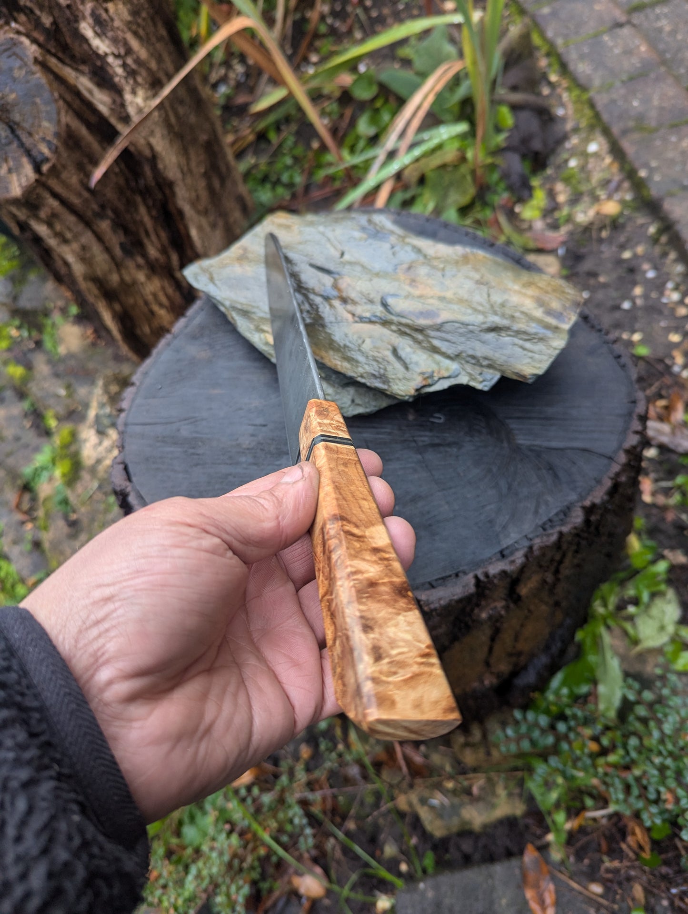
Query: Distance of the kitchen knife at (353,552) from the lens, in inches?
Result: 11.7 inches
